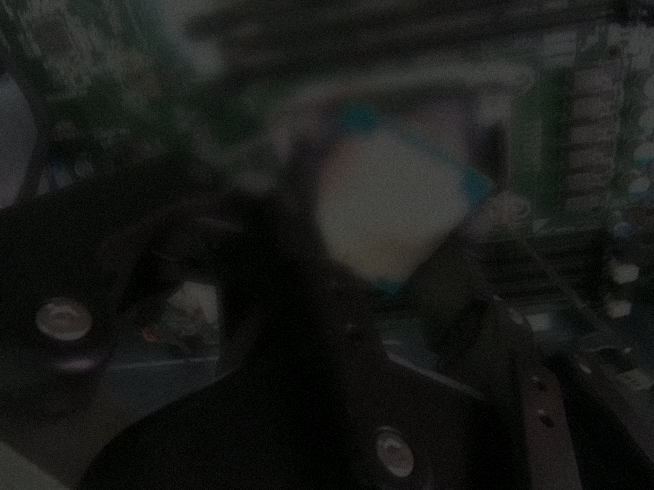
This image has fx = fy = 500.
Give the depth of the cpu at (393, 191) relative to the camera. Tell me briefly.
Around 0.139 meters.

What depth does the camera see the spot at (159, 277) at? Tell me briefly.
The spot at (159, 277) sits about 0.100 meters away.

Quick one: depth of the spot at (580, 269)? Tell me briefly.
It's 0.224 meters away.

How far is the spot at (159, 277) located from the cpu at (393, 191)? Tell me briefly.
Straight line: 0.068 meters.

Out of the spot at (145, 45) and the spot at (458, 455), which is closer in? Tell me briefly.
It looks like the spot at (458, 455) is nearer.

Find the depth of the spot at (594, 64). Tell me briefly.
That's 0.175 meters.

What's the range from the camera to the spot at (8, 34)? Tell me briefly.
That's 0.186 meters.

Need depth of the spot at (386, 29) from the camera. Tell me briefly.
Roughly 0.173 meters from the viewpoint.

